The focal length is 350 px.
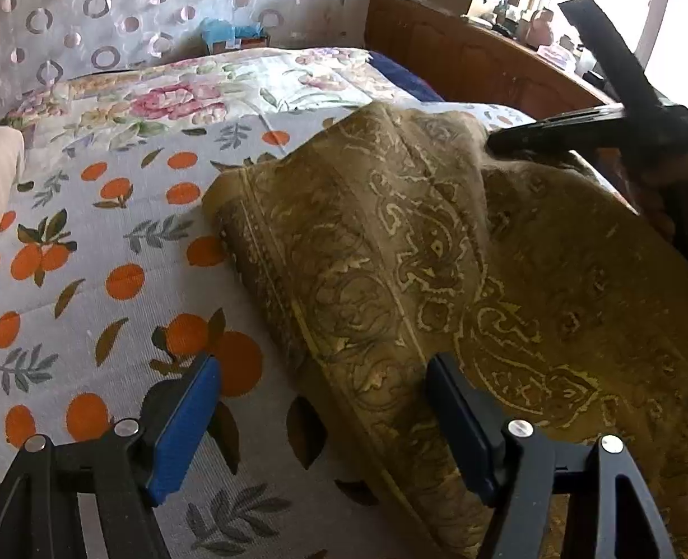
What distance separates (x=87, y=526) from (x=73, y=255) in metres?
0.13

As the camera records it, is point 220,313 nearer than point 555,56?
Yes

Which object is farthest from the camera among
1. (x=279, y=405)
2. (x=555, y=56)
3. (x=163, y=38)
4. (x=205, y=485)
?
(x=163, y=38)

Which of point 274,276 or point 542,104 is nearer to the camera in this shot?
point 274,276

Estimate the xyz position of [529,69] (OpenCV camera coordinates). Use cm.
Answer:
(77.5, -84.6, 107.7)

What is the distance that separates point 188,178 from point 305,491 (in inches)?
6.84

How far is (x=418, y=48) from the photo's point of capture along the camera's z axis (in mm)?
1503

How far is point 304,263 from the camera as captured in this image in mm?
127

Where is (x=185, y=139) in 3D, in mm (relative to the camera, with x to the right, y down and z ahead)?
(-109, -98, 209)

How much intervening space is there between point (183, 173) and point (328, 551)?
0.20 meters

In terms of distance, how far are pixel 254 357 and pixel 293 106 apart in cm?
82.5

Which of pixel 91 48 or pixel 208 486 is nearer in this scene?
pixel 208 486

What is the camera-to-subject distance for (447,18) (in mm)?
1269

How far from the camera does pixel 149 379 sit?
11.2cm

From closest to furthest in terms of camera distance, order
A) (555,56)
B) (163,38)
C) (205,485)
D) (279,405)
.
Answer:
1. (205,485)
2. (279,405)
3. (555,56)
4. (163,38)

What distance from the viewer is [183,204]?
16.9 cm

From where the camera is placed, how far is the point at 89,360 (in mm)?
109

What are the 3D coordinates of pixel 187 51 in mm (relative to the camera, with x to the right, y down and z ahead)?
(-793, -1186, 1380)

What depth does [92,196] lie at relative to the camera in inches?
6.43

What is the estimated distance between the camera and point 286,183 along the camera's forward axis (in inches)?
5.88

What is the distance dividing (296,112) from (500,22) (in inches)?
68.28

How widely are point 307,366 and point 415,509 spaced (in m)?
0.06

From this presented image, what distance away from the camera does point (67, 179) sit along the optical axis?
0.557 feet
